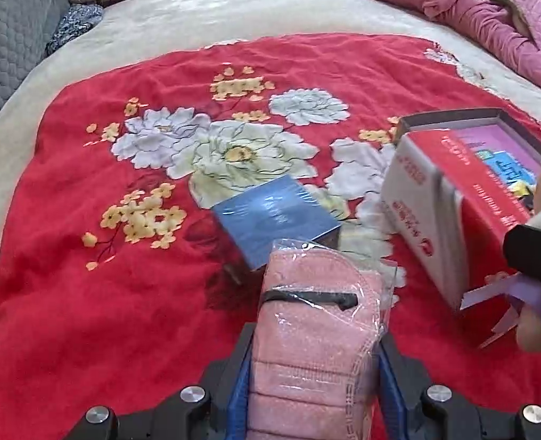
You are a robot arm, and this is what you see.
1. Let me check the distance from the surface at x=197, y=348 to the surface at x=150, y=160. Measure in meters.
0.256 meters
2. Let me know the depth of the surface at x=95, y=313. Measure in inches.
9.7 inches
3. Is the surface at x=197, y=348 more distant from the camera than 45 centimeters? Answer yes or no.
no
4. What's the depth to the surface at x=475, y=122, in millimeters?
410 millimeters
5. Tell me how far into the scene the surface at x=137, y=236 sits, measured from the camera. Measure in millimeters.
311 millimeters
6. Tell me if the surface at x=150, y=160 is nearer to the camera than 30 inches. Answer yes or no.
yes
